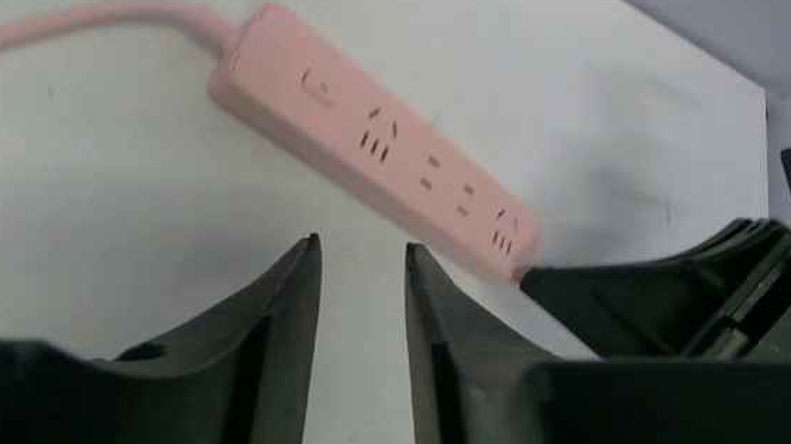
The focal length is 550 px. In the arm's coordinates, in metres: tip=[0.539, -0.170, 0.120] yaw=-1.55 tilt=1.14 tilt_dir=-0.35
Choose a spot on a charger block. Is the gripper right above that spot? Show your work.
Charger block: pixel (284, 81)
Going straight down, the gripper lands at: (210, 252)
Error right in the picture ≈ 0.017 m
Error up in the picture ≈ 0.072 m
Picture right, in the arm's axes = (cos(yaw), sin(yaw)) = (cos(-1.55), sin(-1.55)) = (0.021, -1.000)
Picture up, in the arm's axes = (-sin(yaw), cos(yaw)) = (1.000, 0.021)
Move = error right × picture right + error up × picture up = 0.017 × (0.021, -1.000) + 0.072 × (1.000, 0.021) = (0.072, -0.015) m
New position = tip + move = (0.539, -0.170) + (0.072, -0.015) = (0.611, -0.185) m
Length of the move = √(0.072² + (-0.015)²) = 0.074 m
Lined up (within 0.02 m)? 0.074 ≥ 0.02, so no
